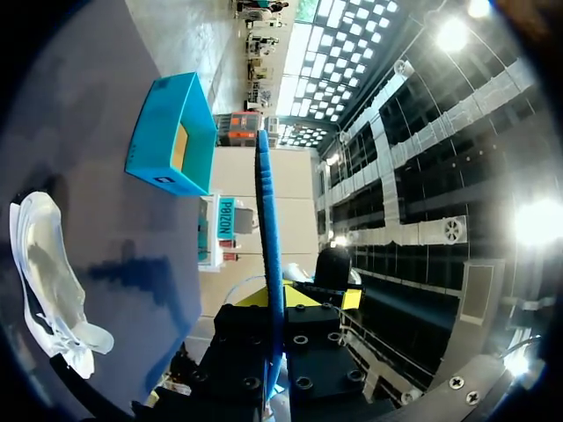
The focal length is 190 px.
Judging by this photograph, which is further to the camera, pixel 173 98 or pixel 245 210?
pixel 245 210

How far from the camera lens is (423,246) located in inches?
174.13

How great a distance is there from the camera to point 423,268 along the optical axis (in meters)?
4.30

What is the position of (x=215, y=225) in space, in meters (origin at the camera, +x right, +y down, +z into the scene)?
(-0.615, 0.097, 1.717)

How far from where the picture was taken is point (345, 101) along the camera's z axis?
304.05 inches

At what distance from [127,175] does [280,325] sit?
48.6 centimetres

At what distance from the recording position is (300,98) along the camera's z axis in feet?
25.42

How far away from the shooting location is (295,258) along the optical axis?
2.31m

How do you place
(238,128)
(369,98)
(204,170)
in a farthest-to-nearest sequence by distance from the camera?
1. (369,98)
2. (238,128)
3. (204,170)

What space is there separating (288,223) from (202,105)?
80.20 inches

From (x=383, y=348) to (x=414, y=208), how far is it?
5094mm

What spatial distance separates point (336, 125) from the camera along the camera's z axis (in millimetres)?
9043

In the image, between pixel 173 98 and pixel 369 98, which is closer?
pixel 173 98

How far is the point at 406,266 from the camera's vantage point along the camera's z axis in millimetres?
4946

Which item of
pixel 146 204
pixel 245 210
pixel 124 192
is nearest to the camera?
pixel 124 192

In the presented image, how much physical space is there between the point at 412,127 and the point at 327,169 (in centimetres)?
514.9

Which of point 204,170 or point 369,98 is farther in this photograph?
point 369,98

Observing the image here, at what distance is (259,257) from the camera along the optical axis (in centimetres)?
224.3

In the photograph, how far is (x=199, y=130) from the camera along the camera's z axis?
2.250ft

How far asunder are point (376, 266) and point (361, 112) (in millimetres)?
6985

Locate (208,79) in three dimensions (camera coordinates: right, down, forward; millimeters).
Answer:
(-1406, -2695, 2760)

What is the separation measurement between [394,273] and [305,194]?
5.17 meters

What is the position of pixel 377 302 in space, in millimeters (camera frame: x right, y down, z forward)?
(3581, 3200, 5585)
